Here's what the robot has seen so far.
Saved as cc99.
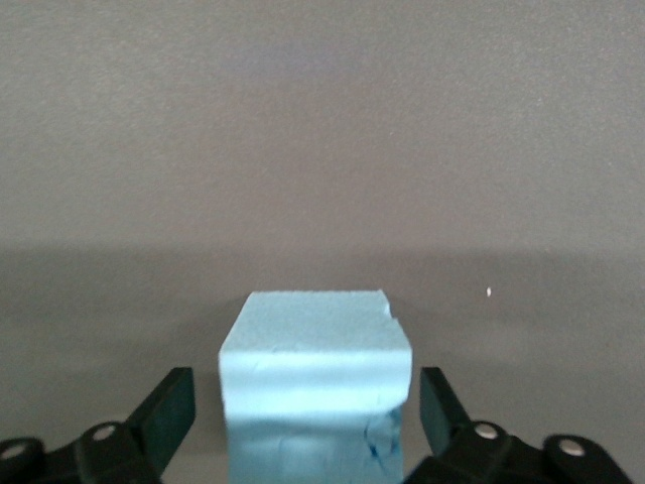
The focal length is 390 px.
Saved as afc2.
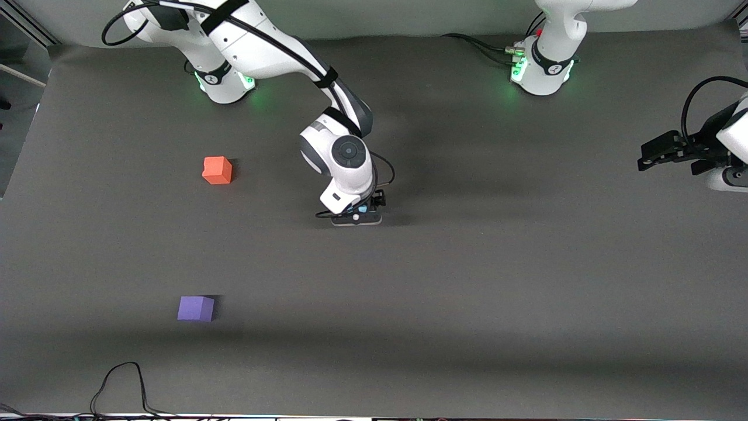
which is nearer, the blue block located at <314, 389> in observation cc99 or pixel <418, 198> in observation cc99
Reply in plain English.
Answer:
Closer: the blue block located at <314, 389> in observation cc99
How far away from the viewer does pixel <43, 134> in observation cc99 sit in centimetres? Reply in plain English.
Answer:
It's 16 centimetres away.
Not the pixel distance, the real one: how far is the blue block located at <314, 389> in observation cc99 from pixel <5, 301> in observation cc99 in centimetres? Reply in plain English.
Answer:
Just about 15 centimetres.
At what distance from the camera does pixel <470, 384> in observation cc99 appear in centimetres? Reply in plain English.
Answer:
Approximately 18 centimetres.
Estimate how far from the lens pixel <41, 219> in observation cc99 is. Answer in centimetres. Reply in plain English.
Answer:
Estimated at 16 centimetres.
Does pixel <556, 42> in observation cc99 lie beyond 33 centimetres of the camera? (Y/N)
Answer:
N
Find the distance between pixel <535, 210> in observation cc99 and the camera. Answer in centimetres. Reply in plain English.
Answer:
Around 17 centimetres.
